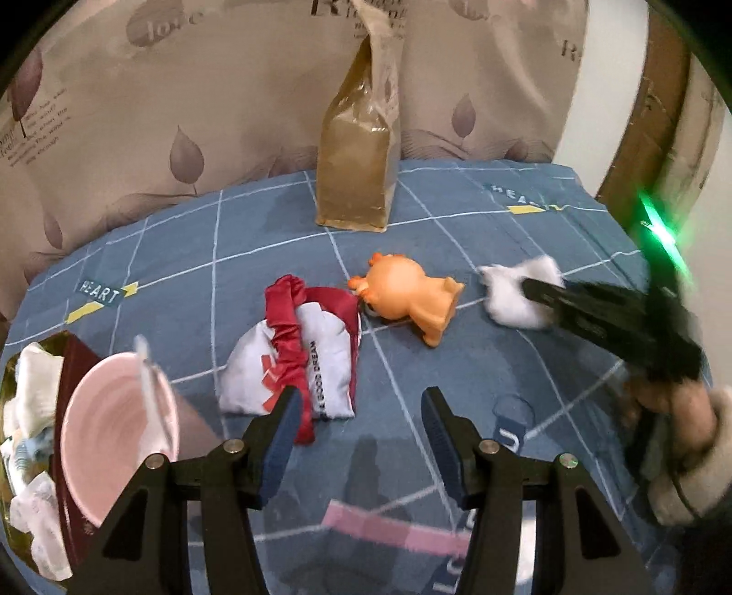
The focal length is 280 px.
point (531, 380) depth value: 19.2 centimetres
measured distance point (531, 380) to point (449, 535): 13.4 centimetres
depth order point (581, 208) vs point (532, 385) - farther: point (581, 208)
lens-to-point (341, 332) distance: 18.8 centimetres
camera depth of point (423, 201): 33.1 centimetres
